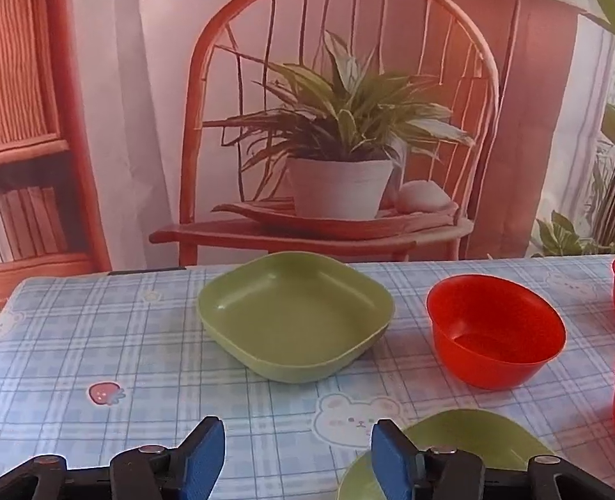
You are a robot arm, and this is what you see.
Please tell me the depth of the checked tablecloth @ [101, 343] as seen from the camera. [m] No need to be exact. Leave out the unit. 0.37
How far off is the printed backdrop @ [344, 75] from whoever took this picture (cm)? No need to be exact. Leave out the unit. 55
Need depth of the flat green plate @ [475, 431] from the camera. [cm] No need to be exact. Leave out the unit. 28
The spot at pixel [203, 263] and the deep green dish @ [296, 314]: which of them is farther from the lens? spot at pixel [203, 263]
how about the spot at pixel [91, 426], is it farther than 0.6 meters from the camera no
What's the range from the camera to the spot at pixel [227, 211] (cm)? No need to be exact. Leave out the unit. 62
